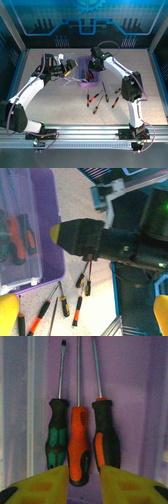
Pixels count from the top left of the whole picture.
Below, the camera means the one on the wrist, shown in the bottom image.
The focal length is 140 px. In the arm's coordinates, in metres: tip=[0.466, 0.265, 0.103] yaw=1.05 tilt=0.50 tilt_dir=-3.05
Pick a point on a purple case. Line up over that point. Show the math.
Purple case: at (134, 388)
Spot straight below the gripper: (101, 449)
Error right in the picture ≈ 0.036 m
Error up in the picture ≈ 0.070 m
Picture right, in the arm's axes = (cos(yaw), sin(yaw)) = (cos(1.05), sin(1.05)) = (0.498, 0.867)
Picture up, in the arm's axes = (-sin(yaw), cos(yaw)) = (-0.867, 0.498)
Move = error right · picture right + error up · picture up = 0.036 · (0.498, 0.867) + 0.070 · (-0.867, 0.498) = (-0.043, 0.066) m
Goal = tip + move = (0.466, 0.265) + (-0.043, 0.066) = (0.423, 0.331) m
Distance to move = √((-0.043)² + 0.066²) = 0.079 m
Lined up before moving (within 0.02 m)? 0.079 ≥ 0.02, so no
